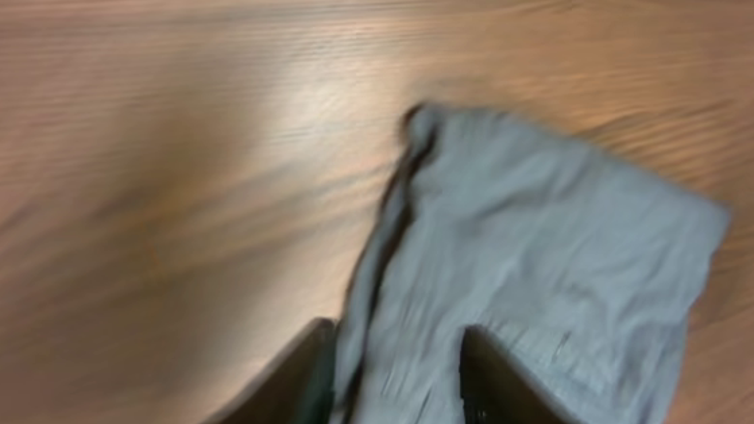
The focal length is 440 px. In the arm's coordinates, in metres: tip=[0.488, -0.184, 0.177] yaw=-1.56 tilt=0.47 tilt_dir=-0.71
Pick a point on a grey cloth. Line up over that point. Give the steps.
Grey cloth: at (538, 242)
Where the gripper would land: (303, 208)
Offset right in the picture: about 0.144 m
Offset up in the picture: about -0.022 m
Picture right, in the arm's axes = (cos(yaw), sin(yaw)) = (cos(-1.56), sin(-1.56)) = (0.011, -1.000)
Picture up, in the arm's axes = (-sin(yaw), cos(yaw)) = (1.000, 0.011)
Move = offset right * picture right + offset up * picture up = 0.144 * (0.011, -1.000) + (-0.022) * (1.000, 0.011) = (-0.020, -0.144) m
Goal = tip + move = (0.488, -0.184) + (-0.020, -0.144) = (0.468, -0.328) m
Length of the move = sqrt((-0.020)^2 + (-0.144)^2) = 0.145 m
Lined up before the move (within 0.02 m)? 0.145 >= 0.02, so no
